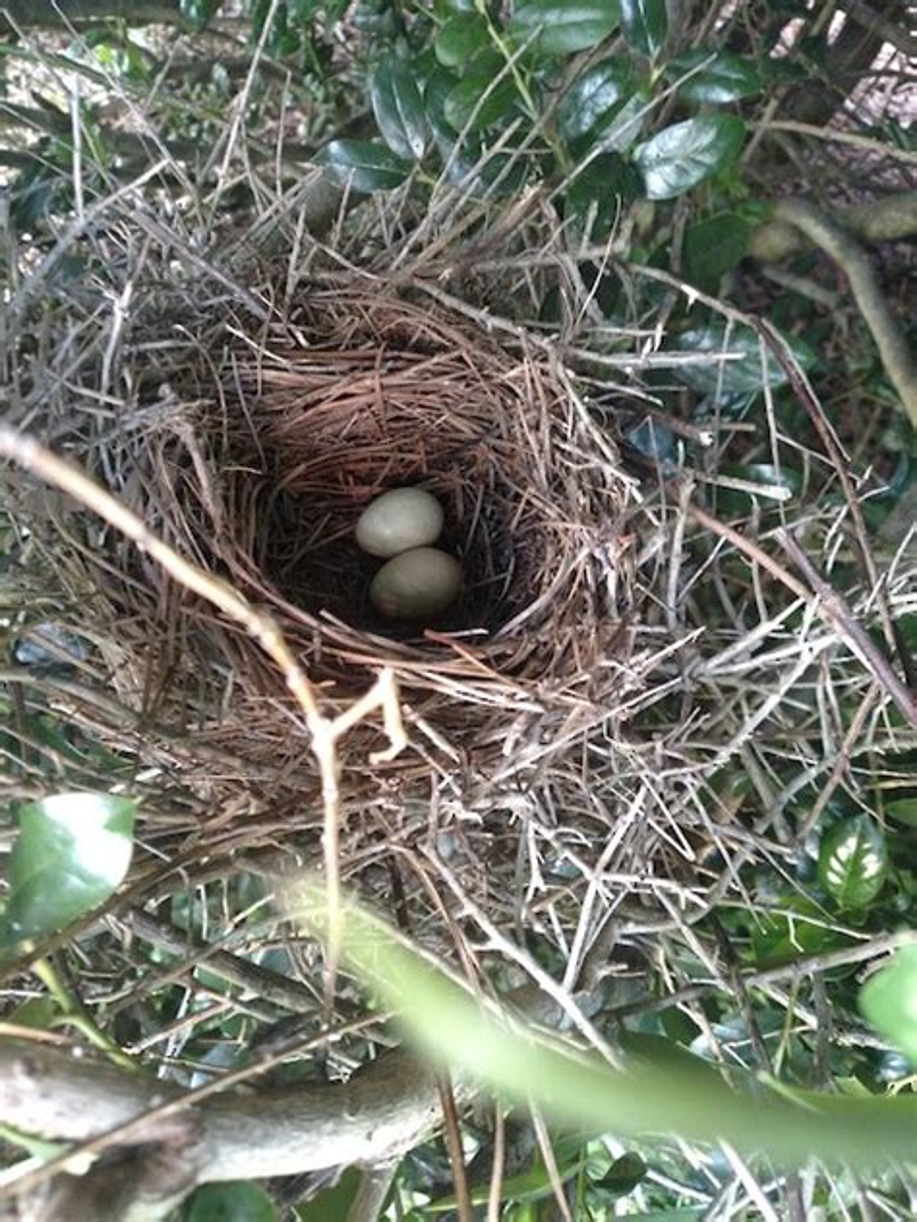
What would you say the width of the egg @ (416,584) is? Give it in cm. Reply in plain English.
Probably around 2.1 cm.
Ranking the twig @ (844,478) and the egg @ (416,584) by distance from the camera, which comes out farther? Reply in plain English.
The egg.
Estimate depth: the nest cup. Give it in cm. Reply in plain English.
55.1 cm, roughly.
